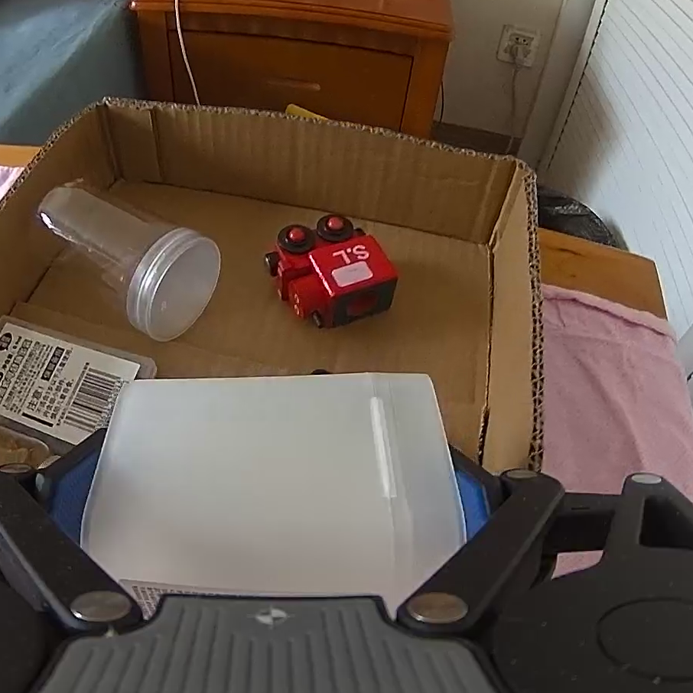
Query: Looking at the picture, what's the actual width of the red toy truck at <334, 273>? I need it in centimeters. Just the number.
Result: 5
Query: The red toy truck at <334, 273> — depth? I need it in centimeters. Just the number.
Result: 27
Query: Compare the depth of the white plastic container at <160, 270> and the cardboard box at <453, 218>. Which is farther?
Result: cardboard box
